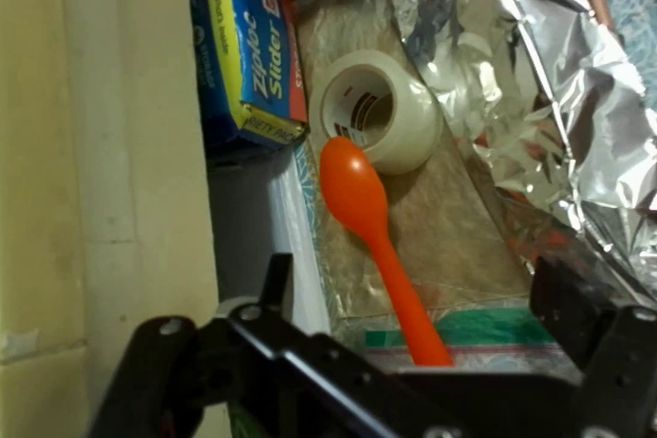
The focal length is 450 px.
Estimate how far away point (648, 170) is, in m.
0.204
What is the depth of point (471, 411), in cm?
8.5
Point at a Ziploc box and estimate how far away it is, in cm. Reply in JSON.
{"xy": [249, 73], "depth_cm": 23.3}
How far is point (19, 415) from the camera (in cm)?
9.8
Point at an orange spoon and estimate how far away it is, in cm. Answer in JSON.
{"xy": [351, 187], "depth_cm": 21.5}
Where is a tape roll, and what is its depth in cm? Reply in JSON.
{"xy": [373, 105], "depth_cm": 26.6}
